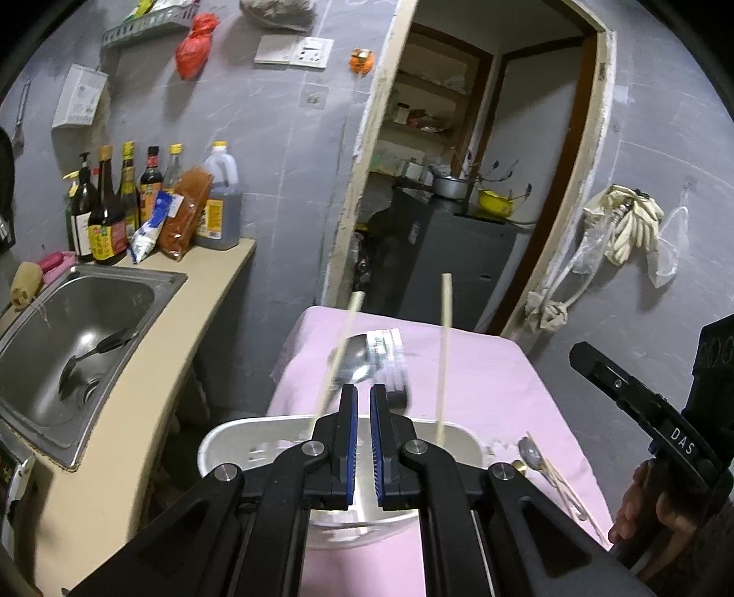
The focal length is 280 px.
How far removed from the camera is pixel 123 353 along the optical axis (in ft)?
0.921

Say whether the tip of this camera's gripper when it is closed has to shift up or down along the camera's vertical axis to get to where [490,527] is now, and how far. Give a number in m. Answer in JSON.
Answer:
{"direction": "down", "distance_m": 0.019}

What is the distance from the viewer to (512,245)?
1210 millimetres

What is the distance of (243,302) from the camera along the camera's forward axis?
2.561ft

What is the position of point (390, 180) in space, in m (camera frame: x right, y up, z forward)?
(0.194, 0.968, 1.787)

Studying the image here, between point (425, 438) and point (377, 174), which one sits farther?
point (377, 174)

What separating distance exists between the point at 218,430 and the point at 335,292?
2.261 ft

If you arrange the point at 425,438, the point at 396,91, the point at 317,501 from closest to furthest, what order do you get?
1. the point at 317,501
2. the point at 425,438
3. the point at 396,91

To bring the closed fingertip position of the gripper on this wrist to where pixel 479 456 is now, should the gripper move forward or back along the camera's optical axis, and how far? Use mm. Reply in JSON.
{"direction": "forward", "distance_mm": 45}

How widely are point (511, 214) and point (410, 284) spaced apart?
688mm

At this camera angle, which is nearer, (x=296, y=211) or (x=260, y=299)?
(x=296, y=211)

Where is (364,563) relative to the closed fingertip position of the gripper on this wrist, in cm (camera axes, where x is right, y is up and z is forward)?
(0.2, -18.7, 5.7)

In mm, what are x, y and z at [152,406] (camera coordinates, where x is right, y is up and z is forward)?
(-241, -98, 248)

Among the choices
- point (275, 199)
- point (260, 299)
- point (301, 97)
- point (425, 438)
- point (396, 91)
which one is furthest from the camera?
point (396, 91)

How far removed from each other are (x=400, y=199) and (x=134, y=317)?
4.272 feet

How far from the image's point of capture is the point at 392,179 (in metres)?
1.780

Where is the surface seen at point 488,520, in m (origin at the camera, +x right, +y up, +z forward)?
(0.034, -0.053, 0.056)

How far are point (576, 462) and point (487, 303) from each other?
115.6cm

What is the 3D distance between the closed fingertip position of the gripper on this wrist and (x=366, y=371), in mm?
64

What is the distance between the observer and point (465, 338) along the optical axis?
1.761 feet

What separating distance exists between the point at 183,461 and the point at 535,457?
42.01 inches

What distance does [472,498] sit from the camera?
0.063 metres

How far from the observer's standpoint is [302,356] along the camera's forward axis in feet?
1.270

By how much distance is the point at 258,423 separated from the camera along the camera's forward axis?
0.165 m

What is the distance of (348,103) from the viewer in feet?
1.683

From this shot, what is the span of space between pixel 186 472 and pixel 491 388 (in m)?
1.004

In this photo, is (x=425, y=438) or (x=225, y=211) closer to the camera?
(x=425, y=438)
